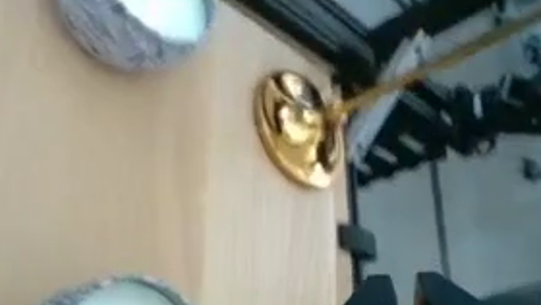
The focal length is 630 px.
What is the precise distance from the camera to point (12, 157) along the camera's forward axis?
22.0cm

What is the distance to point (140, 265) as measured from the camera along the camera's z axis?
24.3cm

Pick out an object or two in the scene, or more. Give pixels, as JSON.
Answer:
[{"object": "slim stem", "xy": [458, 53]}]

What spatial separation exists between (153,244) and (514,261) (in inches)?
120.20

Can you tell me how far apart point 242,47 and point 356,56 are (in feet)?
1.212

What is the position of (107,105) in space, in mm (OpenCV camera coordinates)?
(-64, -18, 258)

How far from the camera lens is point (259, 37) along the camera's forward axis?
350mm

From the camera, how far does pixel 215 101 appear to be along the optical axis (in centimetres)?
30.7

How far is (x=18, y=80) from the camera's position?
0.763ft

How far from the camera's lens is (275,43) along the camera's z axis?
35.9cm

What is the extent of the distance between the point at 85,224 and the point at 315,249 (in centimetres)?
12.9

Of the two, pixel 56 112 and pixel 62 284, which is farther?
pixel 56 112

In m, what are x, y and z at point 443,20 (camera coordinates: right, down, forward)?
(0.177, -0.135, 0.630)

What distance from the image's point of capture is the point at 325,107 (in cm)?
33.0

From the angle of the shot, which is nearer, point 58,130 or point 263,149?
point 58,130

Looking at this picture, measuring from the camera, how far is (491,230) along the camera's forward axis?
2.927 metres

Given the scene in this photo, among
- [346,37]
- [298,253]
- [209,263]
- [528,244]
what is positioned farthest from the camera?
[528,244]

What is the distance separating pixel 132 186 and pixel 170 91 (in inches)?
2.13
